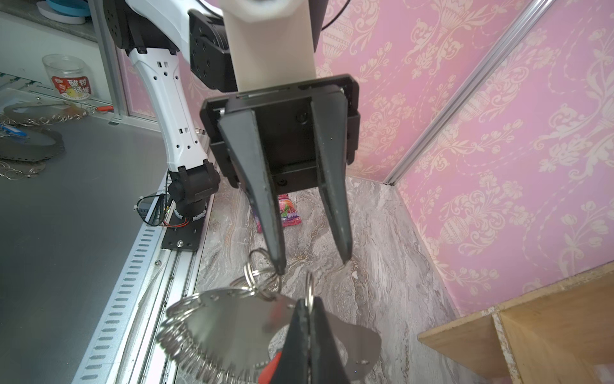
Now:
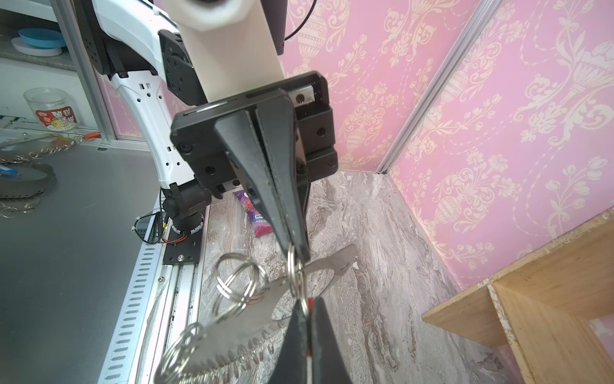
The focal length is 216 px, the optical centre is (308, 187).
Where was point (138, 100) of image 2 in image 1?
[155, 78]
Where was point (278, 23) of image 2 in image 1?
moved
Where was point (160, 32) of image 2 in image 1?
[190, 11]
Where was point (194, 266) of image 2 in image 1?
[192, 254]
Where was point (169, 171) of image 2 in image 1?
[178, 153]
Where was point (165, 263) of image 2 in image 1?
[163, 247]
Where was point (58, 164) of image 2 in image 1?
[67, 132]
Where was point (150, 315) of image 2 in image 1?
[143, 298]
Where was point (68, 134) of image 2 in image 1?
[81, 104]
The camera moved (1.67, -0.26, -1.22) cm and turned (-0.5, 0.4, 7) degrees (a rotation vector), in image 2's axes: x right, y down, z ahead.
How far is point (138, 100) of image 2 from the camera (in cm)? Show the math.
In image 1: (155, 78)
Lens distortion: small, but non-square pixels can throw off triangulation
Estimated depth ≈ 37.1 cm
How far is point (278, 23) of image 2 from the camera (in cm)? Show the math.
In image 1: it moved, so can't triangulate
Estimated depth ≈ 17.1 cm
